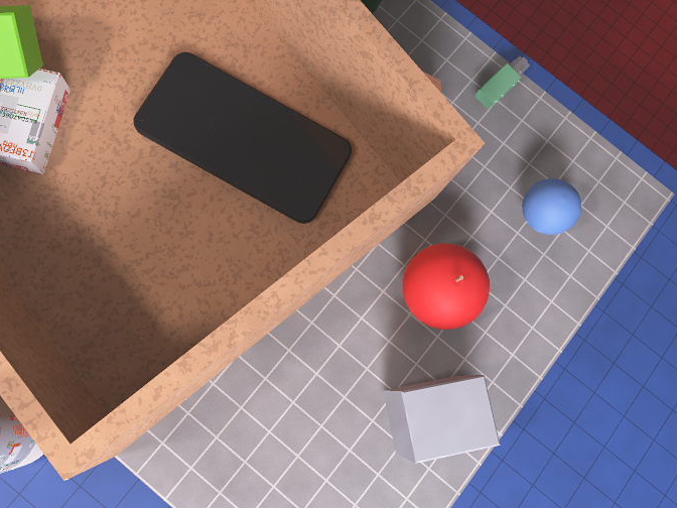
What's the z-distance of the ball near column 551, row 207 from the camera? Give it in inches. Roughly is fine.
19 inches.
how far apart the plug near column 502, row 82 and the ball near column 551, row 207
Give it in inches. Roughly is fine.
5 inches.
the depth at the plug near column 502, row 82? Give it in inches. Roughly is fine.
21 inches.
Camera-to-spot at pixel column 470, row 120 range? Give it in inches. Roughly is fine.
21 inches.
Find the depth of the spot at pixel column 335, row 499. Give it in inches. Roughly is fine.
18 inches.
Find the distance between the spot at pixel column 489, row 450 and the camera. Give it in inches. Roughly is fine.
19 inches.
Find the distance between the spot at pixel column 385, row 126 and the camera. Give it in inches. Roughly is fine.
18 inches.
